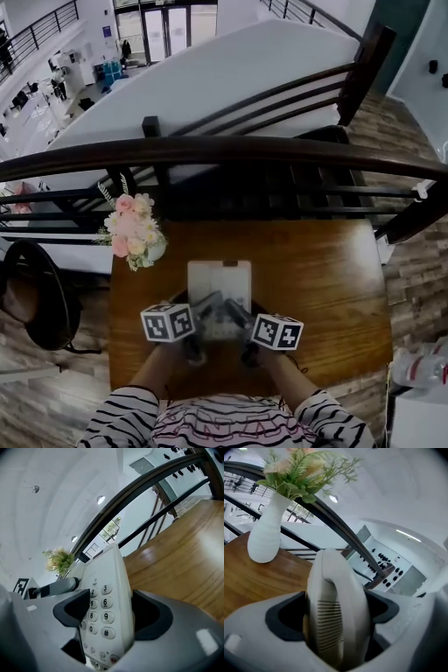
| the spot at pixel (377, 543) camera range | 4.98 m. |
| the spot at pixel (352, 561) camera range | 5.71 m. |
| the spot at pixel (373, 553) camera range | 4.93 m. |
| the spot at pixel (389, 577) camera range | 3.47 m. |
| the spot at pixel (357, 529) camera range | 4.29 m. |
